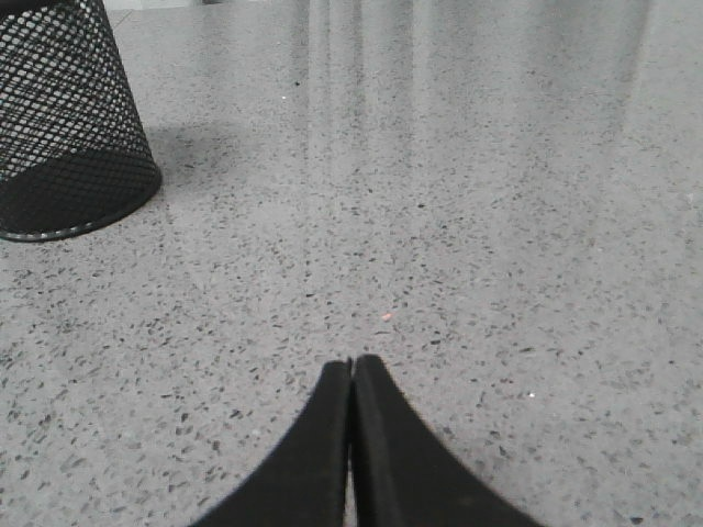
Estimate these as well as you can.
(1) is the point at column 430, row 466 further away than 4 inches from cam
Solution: no
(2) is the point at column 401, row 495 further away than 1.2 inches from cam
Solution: yes
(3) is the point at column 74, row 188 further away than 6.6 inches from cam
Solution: yes
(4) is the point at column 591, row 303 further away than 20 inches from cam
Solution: no
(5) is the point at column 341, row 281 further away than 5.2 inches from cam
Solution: yes
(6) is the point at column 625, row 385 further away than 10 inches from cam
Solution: no
